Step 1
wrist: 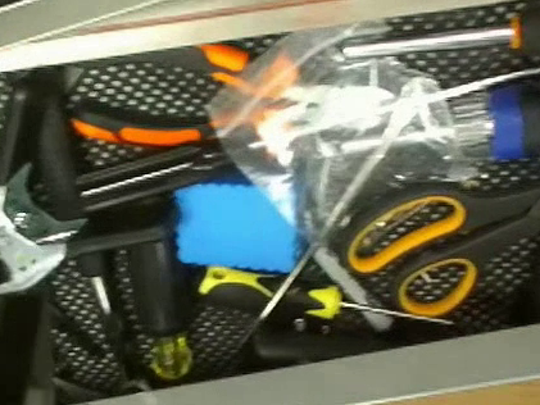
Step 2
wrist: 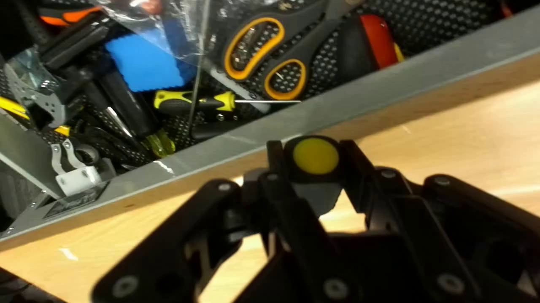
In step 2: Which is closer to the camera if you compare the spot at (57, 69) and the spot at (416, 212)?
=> The spot at (416, 212)
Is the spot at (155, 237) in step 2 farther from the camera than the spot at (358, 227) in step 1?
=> Nope
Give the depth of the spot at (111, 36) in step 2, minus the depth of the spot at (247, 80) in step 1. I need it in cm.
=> -20.1 centimeters
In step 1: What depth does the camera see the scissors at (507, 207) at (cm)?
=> 52.8 centimeters
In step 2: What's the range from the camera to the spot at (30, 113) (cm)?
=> 33.1 centimeters
